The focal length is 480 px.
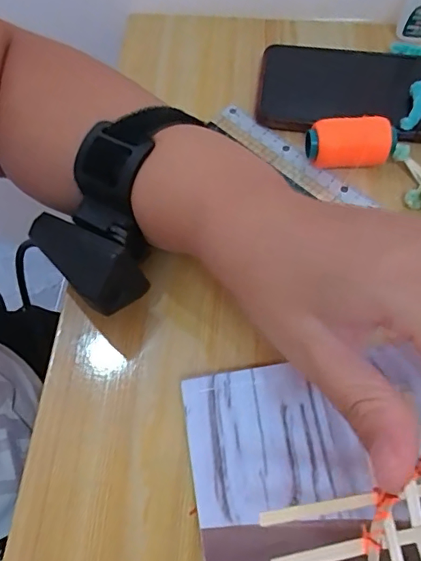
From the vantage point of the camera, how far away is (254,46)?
0.376 meters

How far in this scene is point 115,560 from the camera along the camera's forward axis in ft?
0.719

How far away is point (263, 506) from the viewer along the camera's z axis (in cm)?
22.2

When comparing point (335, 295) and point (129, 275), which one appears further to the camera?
point (129, 275)

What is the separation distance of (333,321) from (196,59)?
29.0 cm

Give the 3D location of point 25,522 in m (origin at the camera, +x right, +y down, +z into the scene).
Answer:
(-0.087, 0.114, 0.229)

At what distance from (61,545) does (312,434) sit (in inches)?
5.02

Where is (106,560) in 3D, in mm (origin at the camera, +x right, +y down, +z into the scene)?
(-47, 126, 219)

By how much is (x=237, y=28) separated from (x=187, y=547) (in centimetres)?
36.4

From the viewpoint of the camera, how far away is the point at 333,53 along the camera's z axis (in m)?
0.364

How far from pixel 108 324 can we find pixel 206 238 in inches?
3.83

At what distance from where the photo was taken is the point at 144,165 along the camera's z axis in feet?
0.759

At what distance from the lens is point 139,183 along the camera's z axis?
23.0 cm

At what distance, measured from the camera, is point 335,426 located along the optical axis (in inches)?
9.22

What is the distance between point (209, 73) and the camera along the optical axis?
383 mm

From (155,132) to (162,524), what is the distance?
0.185 metres

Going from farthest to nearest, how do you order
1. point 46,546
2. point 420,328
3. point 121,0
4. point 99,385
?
1. point 121,0
2. point 99,385
3. point 46,546
4. point 420,328

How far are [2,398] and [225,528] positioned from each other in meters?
0.171

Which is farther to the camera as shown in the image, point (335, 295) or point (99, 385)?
point (99, 385)

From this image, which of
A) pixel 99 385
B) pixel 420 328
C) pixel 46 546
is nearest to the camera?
pixel 420 328

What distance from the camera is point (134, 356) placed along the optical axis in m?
0.263

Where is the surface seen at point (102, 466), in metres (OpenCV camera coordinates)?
(-0.052, 0.091, 0.237)

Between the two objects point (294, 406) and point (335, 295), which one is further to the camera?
point (294, 406)
